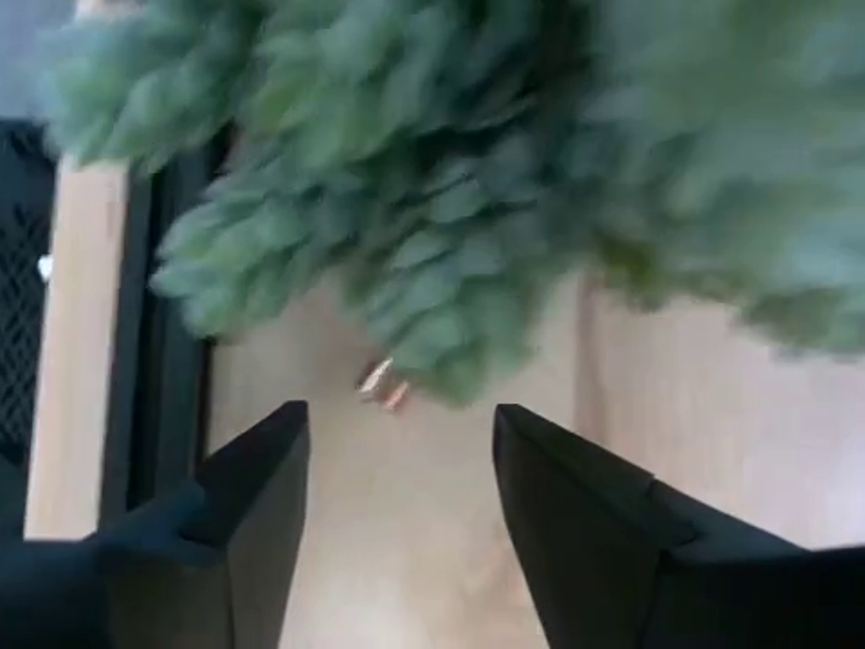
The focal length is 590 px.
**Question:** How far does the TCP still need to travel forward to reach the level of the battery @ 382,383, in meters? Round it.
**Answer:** Approx. 0.04 m.

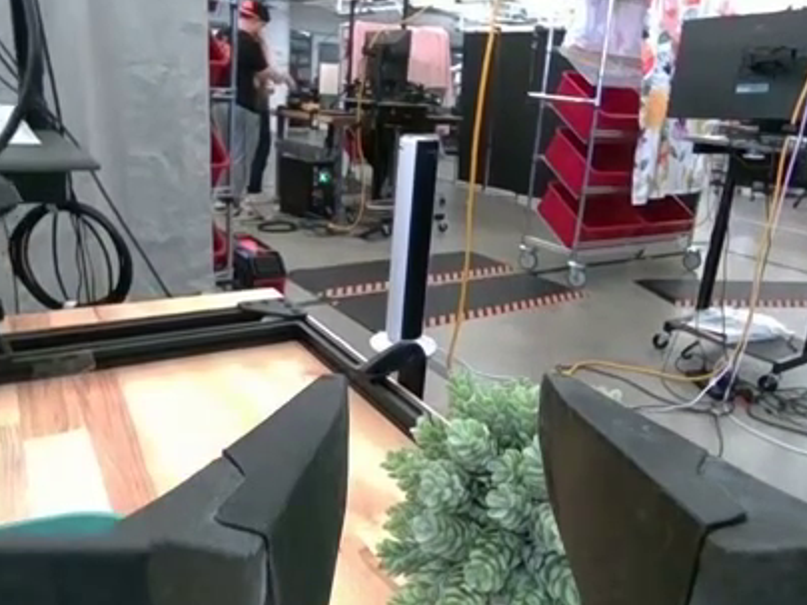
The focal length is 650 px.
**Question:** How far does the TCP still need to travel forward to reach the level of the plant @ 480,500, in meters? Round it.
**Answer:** Approx. 0.13 m.

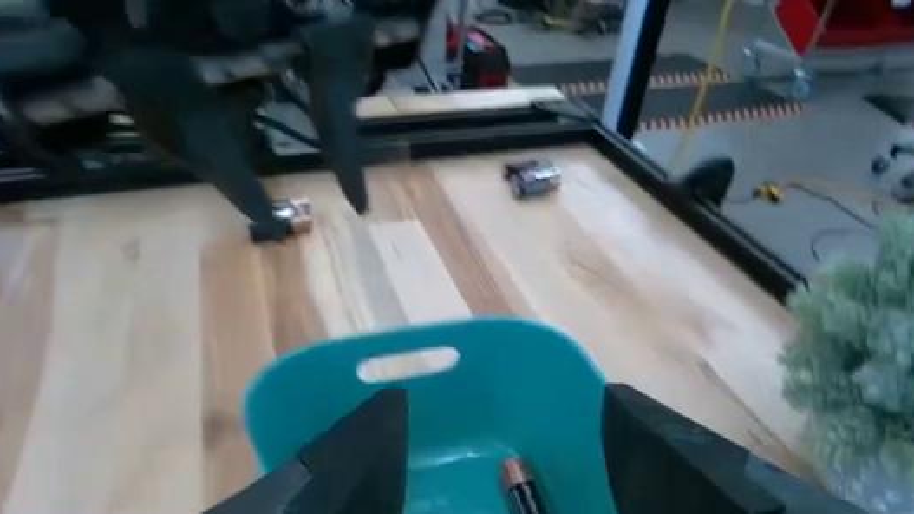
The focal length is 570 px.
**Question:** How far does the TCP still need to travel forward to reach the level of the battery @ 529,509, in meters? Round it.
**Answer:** Approx. 0.12 m.

